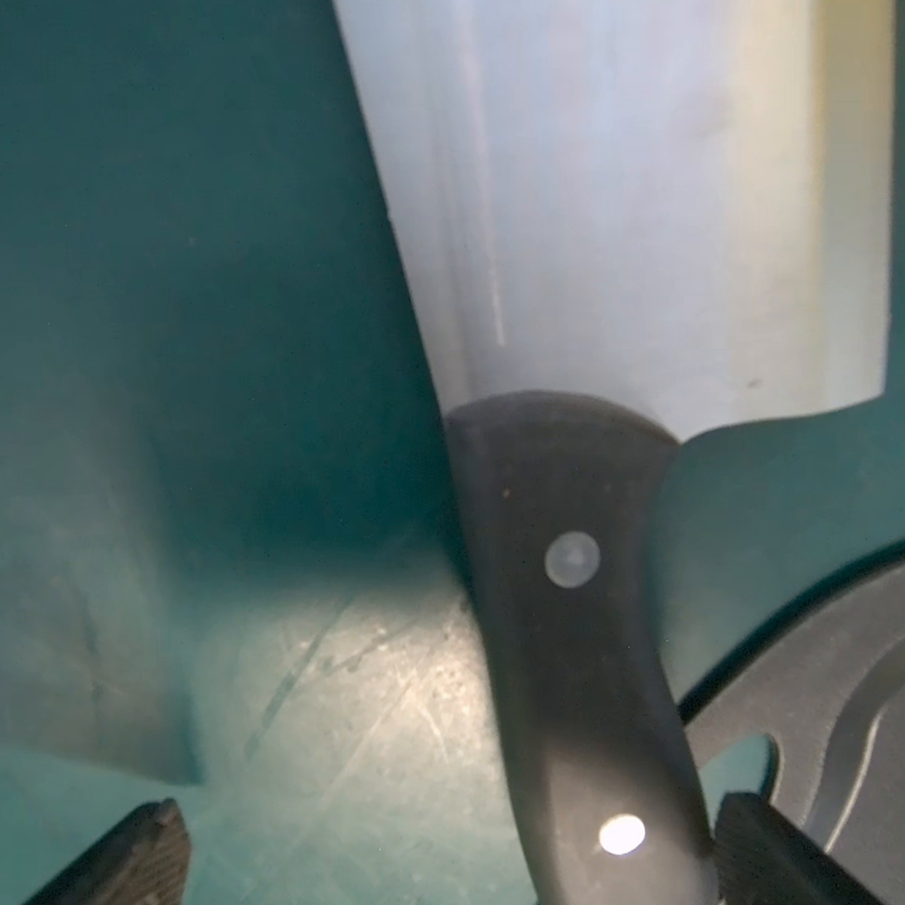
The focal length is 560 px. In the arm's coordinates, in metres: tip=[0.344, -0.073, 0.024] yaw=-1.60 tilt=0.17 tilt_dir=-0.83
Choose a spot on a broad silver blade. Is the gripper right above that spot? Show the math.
Broad silver blade: pixel (631, 114)
Going straight down, the gripper lands at: (445, 742)
Offset right in the image ≈ 0.025 m
Offset up in the image ≈ 0.097 m
Image right, in the arm's axes = (cos(yaw), sin(yaw)) = (cos(-1.60), sin(-1.60)) = (-0.029, -1.000)
Image up, in the arm's axes = (-sin(yaw), cos(yaw)) = (1.000, -0.029)
Move = offset right × image right + offset up × image up = 0.025 × (-0.029, -1.000) + 0.097 × (1.000, -0.029) = (0.096, -0.028) m
Goal = tip + move = (0.344, -0.073) + (0.096, -0.028) = (0.440, -0.101) m
Distance to move = √(0.096² + (-0.028)²) = 0.100 m
Lined up (within 0.02 m)? 0.100 ≥ 0.02, so no
